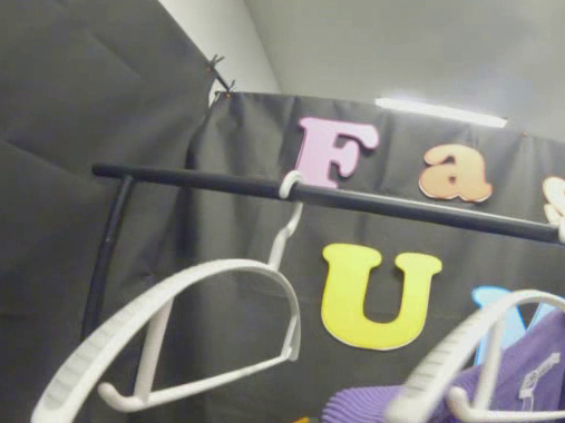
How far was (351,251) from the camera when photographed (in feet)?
3.061

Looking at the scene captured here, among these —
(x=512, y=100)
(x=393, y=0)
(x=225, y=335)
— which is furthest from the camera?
(x=512, y=100)

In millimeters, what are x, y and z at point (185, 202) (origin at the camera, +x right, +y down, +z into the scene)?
(-289, -34, 1030)

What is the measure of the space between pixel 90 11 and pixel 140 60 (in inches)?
10.72

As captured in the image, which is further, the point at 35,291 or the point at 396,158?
the point at 396,158

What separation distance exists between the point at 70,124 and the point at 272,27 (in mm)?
2037

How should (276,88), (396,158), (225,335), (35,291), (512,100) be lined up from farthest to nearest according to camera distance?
1. (276,88)
2. (512,100)
3. (396,158)
4. (225,335)
5. (35,291)

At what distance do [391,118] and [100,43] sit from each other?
3.174 feet

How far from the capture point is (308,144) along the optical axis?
1133mm

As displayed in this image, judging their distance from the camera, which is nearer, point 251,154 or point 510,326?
point 510,326

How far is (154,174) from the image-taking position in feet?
1.147

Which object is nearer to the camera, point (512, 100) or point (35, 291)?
point (35, 291)

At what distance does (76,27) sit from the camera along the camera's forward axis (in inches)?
28.55

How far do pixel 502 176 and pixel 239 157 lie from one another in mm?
854

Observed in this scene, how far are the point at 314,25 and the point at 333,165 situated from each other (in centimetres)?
171.0

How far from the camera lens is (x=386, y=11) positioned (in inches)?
73.77

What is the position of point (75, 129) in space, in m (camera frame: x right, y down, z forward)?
(-0.531, -0.243, 0.776)

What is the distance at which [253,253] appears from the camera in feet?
3.205

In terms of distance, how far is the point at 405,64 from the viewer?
2286 millimetres

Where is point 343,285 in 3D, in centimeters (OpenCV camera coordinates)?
(15.9, 22.0, 90.2)

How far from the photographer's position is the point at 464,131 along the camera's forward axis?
105.6 centimetres

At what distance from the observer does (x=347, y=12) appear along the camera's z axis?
6.492 feet

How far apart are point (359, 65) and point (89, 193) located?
2.282 m
